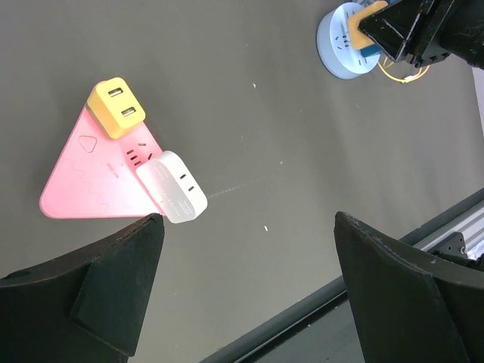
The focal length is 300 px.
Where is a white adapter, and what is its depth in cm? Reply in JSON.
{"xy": [172, 186], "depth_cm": 25.6}
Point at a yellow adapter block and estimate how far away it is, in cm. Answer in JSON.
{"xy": [116, 108], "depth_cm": 23.7}
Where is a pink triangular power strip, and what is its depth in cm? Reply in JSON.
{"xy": [83, 178], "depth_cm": 25.8}
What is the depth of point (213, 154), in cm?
35.7
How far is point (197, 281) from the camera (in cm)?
34.9
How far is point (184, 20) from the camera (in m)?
0.34
